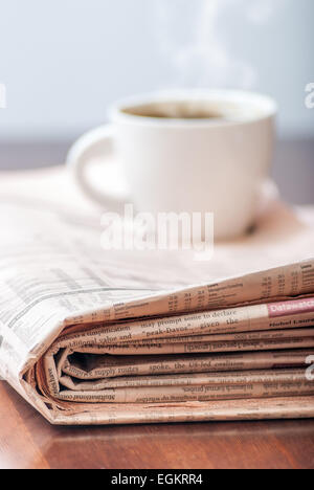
the rim of coffee cup at (193, 95) camera distance: 50.8 cm
lens-to-coffee cup handle distance: 50.5 cm
measured distance the coffee cup handle at (84, 158) to the rim of coffee cup at (193, 95): 6.6 cm
depth to the white coffee cup at (186, 155): 45.7 cm
